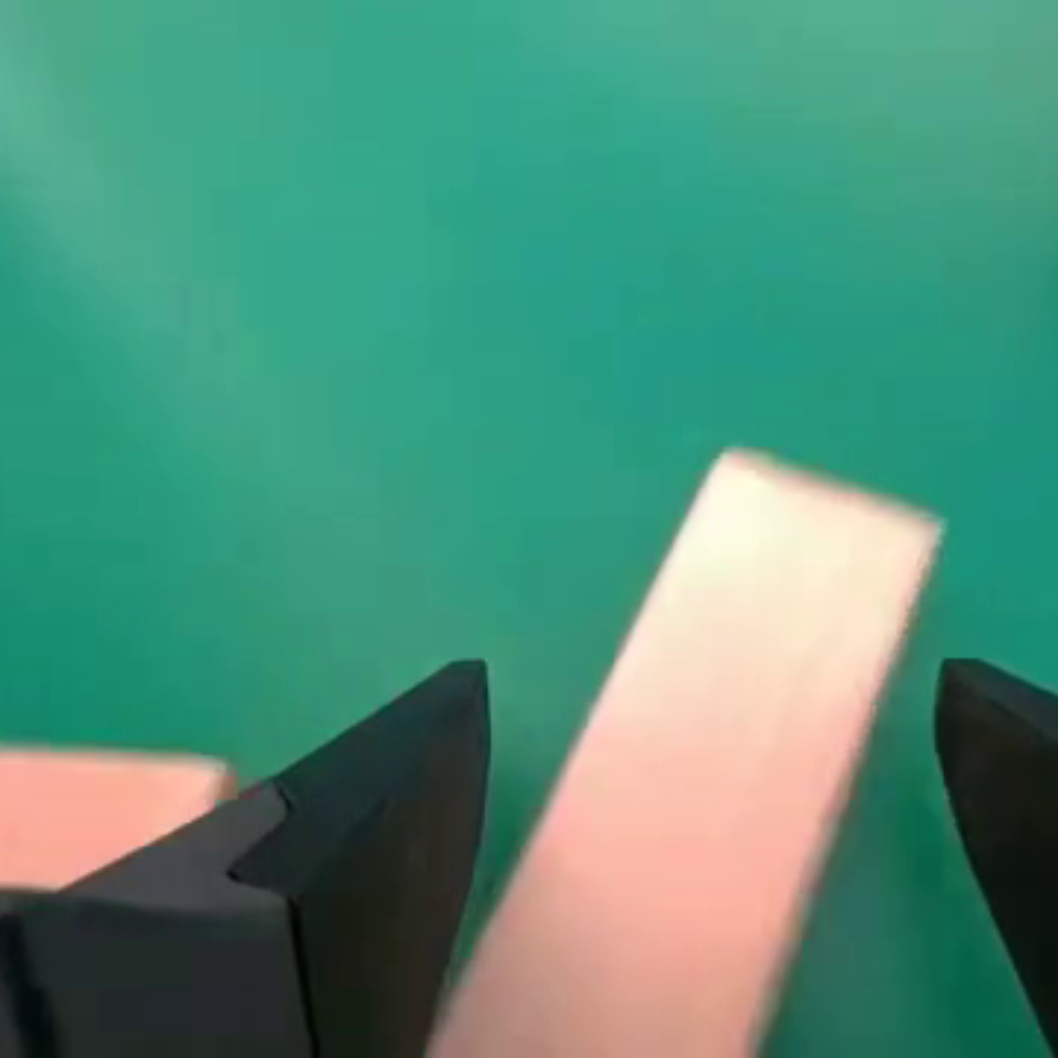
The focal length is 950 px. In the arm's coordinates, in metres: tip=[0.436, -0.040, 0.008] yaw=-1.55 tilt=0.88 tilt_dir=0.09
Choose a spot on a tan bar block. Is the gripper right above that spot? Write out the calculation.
Tan bar block: pixel (703, 739)
Where the gripper would land: (710, 702)
Gap right in the image ~ -0.001 m
Gap up in the image ~ -0.004 m
Image right, in the arm's axes = (cos(yaw), sin(yaw)) = (cos(-1.55), sin(-1.55)) = (0.021, -1.000)
Image up, in the arm's axes = (-sin(yaw), cos(yaw)) = (1.000, 0.021)
Move = gap right * image right + gap up * image up = -0.001 * (0.021, -1.000) + (-0.004) * (1.000, 0.021) = (-0.004, 0.001) m
New position = tip + move = (0.436, -0.040) + (-0.004, 0.001) = (0.432, -0.039) m
Distance to move = sqrt((-0.004)**2 + 0.001**2) = 0.004 m
Lined up (within 0.02 m)? 0.004 < 0.02, so yes
